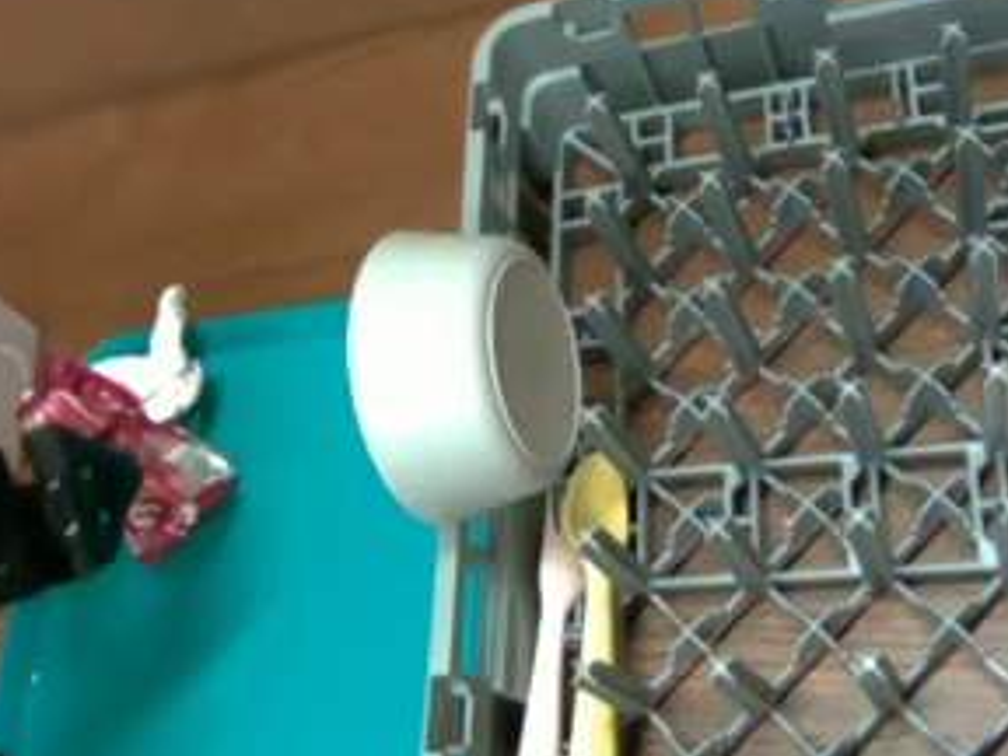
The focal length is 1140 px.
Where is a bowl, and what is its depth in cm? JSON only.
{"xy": [460, 379], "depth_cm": 40.0}
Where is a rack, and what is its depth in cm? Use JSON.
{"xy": [887, 694], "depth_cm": 40.5}
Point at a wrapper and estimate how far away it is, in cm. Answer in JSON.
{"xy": [169, 488], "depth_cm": 61.0}
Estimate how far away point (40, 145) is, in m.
0.838
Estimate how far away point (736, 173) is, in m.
0.567
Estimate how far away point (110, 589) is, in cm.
64.6
